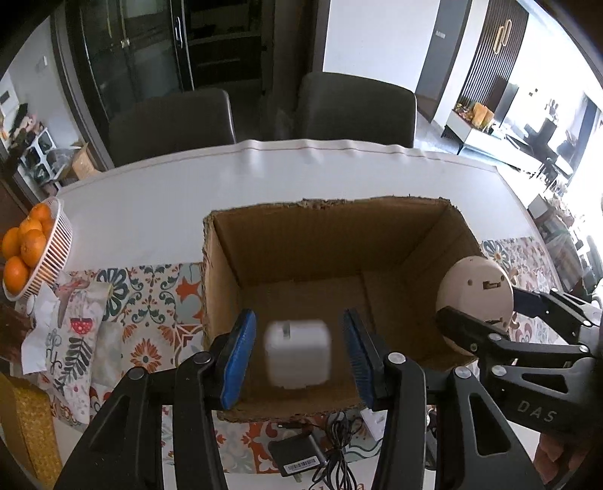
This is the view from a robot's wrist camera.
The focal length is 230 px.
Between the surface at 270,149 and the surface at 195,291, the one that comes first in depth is the surface at 195,291.
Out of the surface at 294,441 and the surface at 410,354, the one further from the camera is the surface at 410,354.
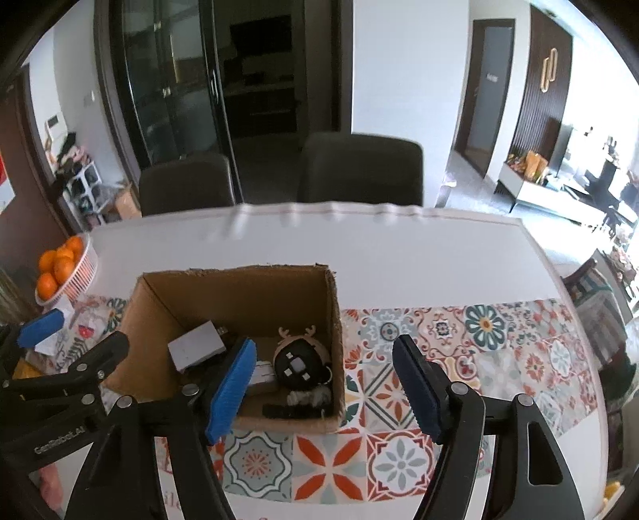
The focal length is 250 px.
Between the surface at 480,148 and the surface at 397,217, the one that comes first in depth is the surface at 397,217.
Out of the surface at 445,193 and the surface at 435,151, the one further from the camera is the surface at 445,193.
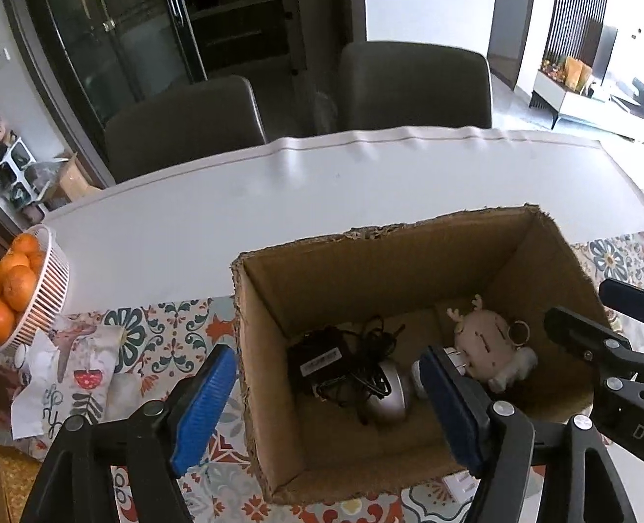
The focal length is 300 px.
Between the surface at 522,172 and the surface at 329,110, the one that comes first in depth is the surface at 522,172.
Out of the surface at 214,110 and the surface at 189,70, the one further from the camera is the surface at 189,70.
